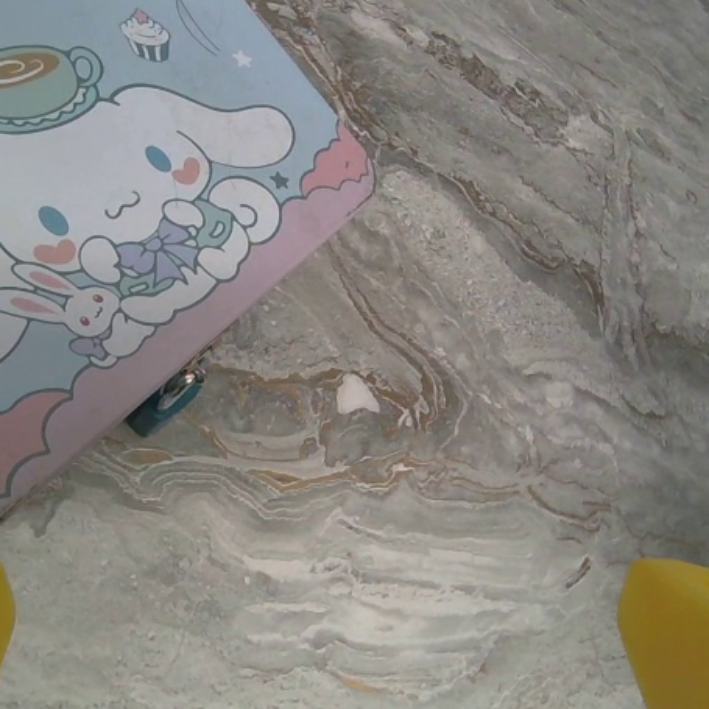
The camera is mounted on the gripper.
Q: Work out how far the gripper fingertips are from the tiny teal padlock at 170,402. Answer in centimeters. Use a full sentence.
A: The straight-line distance between the gripper tips and the tiny teal padlock at 170,402 is 12.2 centimeters.
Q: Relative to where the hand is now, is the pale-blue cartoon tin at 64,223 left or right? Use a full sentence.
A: Relative to the end effector, the pale-blue cartoon tin at 64,223 falls on the left.
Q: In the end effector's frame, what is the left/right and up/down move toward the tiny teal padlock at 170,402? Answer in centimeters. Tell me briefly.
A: Move 4.7 centimeters to the left and 2.8 centimeters down.
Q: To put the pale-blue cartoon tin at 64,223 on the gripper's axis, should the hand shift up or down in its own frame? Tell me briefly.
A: Move up.
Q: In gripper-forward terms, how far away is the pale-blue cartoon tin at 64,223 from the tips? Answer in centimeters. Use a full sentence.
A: The forward distance from the fingertips along the tool axis to the pale-blue cartoon tin at 64,223 is 7.8 centimeters.
